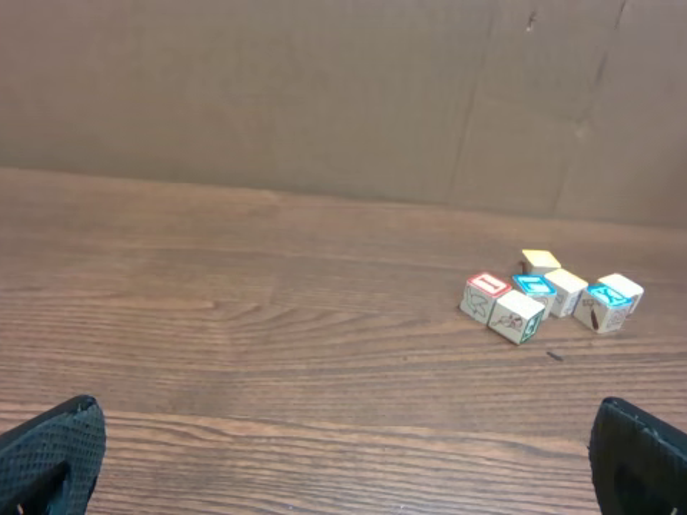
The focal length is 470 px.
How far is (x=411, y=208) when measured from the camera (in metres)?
0.613

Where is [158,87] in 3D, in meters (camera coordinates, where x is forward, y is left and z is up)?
(0.572, 0.229, 0.210)

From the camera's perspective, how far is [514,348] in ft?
1.259

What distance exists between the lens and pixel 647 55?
1.773 ft

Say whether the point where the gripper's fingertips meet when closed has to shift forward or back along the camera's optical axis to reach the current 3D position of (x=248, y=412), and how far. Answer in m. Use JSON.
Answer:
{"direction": "forward", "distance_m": 0.206}

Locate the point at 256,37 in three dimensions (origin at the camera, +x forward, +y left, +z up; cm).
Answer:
(54.0, 10.1, 25.6)

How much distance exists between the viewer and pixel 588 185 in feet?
2.033

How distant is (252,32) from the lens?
1.761 ft

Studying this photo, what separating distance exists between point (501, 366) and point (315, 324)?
5.97 inches

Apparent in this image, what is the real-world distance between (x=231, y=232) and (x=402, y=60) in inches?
11.17

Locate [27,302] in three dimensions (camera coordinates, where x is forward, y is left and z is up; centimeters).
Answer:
(37.3, 25.7, -3.7)

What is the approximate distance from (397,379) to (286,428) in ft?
0.298

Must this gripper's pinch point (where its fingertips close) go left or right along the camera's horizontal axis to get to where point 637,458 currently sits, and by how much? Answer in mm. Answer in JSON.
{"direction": "right", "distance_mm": 48}

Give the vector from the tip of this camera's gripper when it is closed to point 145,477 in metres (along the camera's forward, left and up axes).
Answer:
(0.160, 0.109, -0.088)

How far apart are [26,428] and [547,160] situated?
24.96 inches

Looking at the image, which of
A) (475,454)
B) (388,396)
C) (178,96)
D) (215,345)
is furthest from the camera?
(178,96)

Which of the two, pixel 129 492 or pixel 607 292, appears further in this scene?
pixel 607 292

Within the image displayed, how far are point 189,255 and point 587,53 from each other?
0.504 meters

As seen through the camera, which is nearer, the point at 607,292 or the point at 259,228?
the point at 607,292

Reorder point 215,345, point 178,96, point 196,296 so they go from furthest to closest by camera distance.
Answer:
point 178,96
point 196,296
point 215,345

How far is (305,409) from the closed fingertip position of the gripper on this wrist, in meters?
0.223

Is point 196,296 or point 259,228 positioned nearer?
point 196,296

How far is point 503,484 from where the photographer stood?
27.4cm

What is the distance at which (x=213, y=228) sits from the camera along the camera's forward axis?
513 millimetres

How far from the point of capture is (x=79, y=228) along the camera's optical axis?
48.5 centimetres

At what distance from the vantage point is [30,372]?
0.310 metres

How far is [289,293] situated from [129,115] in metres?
0.354
